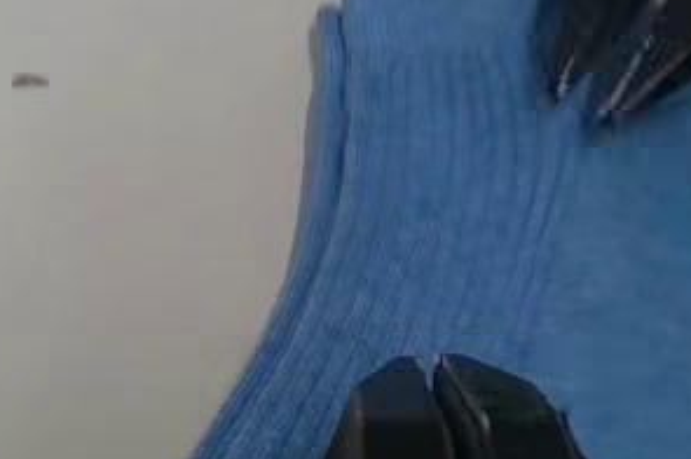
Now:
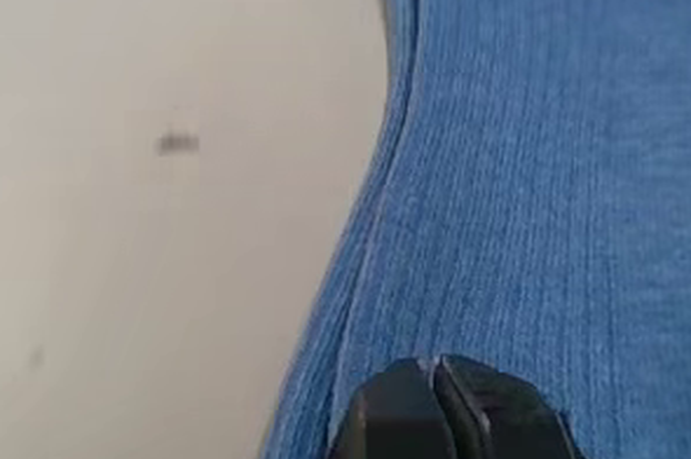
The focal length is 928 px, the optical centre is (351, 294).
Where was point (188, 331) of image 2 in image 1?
[26, 252]
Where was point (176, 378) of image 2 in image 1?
[11, 291]
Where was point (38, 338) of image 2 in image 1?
out of view
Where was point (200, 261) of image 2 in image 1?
[43, 193]
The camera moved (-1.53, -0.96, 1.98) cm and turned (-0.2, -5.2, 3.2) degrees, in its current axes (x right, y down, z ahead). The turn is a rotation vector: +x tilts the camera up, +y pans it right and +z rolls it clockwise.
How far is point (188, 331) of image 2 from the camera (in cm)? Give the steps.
Match in image 1: (26, 252)
Lens distortion: small
Without the rotation = (26, 252) rotated by (0.2, 5.2, -3.2) degrees = (116, 265)
Disparity in x = 116 - 188 = -72 px
Pixels from centre = 116 - 351 = -235 px
Depth = (focal length × move right - pixels from centre × move ahead) / disparity = (928 × (-1.53) - (-235) × 1.98) / (-72) = (-1419.84 - (-465.3)) / (-72) = -954.54 / (-72) = 13.3 cm
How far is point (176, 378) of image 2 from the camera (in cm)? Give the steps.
Match in image 1: (11, 291)
Lens distortion: small
Without the rotation = (11, 291) rotated by (0.2, 5.2, -3.2) degrees = (104, 304)
Disparity in y = 304 - 378 = -74 px
Pixels from centre = 304 - 294 = 10 px
Depth = (focal length × move down - pixels from centre × move ahead) / disparity = (928 × (-0.96) - 10 × 1.98) / (-74) = (-890.88 - 19.8) / (-74) = -910.68 / (-74) = 12.3 cm
